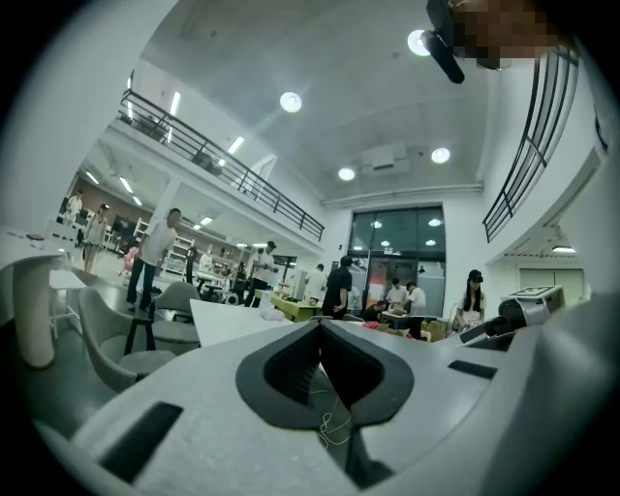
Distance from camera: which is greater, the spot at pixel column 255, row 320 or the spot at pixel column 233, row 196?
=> spot at pixel column 233, row 196
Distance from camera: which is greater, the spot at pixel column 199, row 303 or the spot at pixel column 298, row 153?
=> spot at pixel column 298, row 153
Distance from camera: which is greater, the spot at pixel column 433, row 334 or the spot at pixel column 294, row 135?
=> spot at pixel column 294, row 135
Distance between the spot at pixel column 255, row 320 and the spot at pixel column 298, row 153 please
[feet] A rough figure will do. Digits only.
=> 19
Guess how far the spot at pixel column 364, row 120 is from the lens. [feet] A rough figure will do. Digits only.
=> 11
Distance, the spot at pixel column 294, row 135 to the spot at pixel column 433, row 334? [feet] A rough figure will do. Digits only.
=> 24
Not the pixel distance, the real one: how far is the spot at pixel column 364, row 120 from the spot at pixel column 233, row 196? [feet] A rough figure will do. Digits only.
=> 14
